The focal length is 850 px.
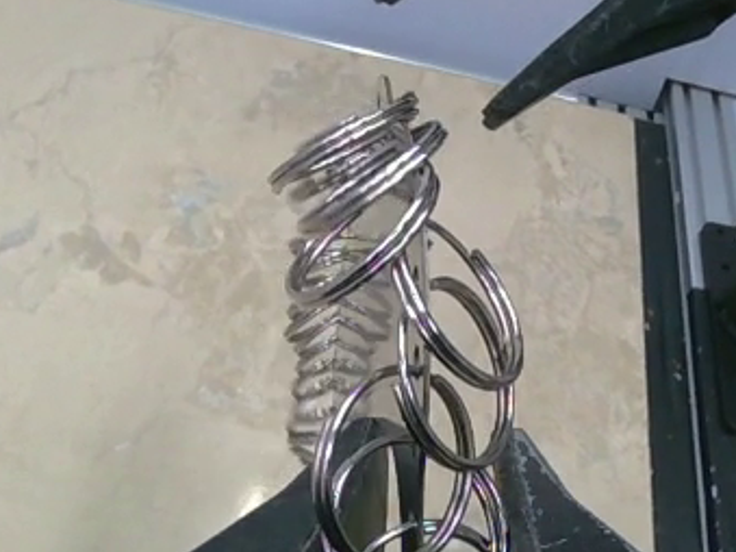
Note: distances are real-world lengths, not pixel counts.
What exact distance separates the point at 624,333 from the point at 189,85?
406 mm

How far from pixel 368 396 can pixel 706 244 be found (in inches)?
23.32

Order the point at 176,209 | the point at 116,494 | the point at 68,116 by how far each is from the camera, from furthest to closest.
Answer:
the point at 68,116, the point at 176,209, the point at 116,494

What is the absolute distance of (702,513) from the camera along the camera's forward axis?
0.52 m

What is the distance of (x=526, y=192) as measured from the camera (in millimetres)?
692

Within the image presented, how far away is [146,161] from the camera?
0.66 meters

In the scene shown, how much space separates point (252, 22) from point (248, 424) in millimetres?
465

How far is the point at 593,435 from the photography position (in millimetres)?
546

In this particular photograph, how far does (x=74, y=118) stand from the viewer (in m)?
0.68

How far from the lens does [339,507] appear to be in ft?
0.34

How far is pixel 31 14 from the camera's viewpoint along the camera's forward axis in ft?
2.49

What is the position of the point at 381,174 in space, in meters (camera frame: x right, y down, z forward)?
(0.002, -0.016, 0.133)

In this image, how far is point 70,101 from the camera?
2.284ft

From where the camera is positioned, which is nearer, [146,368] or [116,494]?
[116,494]

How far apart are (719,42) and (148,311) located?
1.853 feet

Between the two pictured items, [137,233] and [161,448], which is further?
[137,233]

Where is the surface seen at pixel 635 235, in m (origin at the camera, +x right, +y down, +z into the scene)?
(0.219, -0.033, 0.674)

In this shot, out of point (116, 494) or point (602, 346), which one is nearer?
point (116, 494)

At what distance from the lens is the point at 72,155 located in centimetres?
65.9

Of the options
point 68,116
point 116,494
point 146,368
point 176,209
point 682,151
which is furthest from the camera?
point 682,151

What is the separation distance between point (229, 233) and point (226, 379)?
0.406ft

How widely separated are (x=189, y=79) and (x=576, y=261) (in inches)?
13.89

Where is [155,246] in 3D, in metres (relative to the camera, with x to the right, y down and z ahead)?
(-0.145, -0.020, 0.611)
